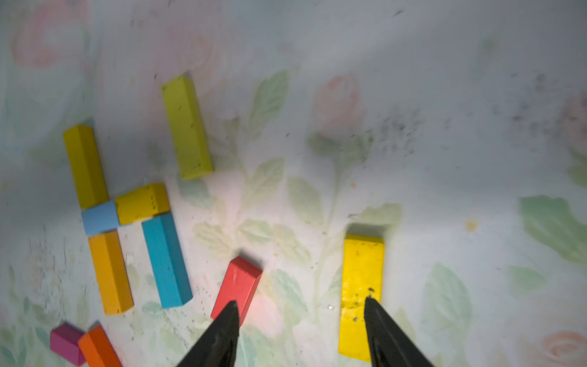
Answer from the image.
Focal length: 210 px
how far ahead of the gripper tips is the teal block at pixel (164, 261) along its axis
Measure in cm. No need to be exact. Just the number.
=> 10
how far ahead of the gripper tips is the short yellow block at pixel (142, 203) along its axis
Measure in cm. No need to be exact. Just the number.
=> 13
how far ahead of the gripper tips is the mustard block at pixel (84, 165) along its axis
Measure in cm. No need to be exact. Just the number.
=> 16
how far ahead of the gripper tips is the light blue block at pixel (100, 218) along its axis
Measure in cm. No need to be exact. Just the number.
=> 13
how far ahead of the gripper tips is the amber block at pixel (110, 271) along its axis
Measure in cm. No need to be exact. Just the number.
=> 11
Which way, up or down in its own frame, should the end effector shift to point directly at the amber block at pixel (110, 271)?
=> down
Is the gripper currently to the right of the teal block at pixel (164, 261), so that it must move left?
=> Yes.
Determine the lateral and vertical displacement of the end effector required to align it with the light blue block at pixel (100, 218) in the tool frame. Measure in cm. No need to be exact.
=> 23 to the left, 5 down
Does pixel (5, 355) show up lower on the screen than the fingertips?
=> Yes.
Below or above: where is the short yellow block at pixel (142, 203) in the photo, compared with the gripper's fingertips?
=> Above.
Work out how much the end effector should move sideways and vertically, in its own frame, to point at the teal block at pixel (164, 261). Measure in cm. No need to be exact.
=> 14 to the left, 7 down
